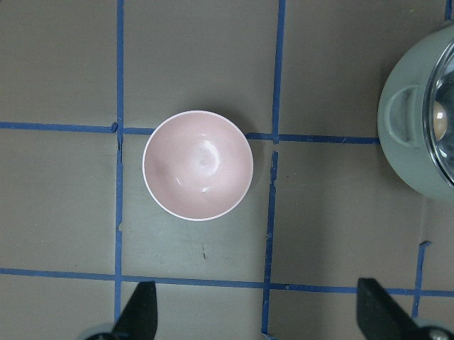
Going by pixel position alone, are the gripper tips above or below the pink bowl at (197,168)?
In the photo, the gripper tips are below the pink bowl at (197,168).
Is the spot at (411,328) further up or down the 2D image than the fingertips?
In the 2D image, the spot at (411,328) appears further down.
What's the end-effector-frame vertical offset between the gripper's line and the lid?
You need 9.6 centimeters up.
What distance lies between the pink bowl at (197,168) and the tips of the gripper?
My estimate: 35.3 centimeters.
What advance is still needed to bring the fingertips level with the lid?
It's 27.8 centimeters.
